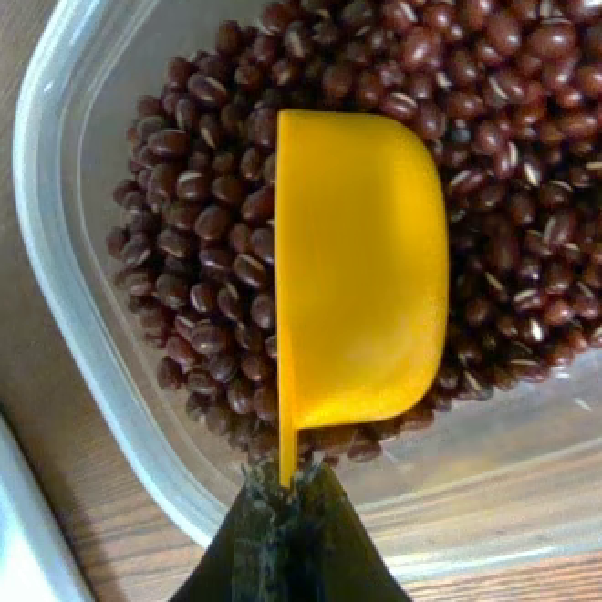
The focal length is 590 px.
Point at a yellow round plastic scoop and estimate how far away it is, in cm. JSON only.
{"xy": [362, 230], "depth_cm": 9.5}
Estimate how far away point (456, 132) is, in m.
0.108
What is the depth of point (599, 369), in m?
0.139
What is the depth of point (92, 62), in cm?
11.4
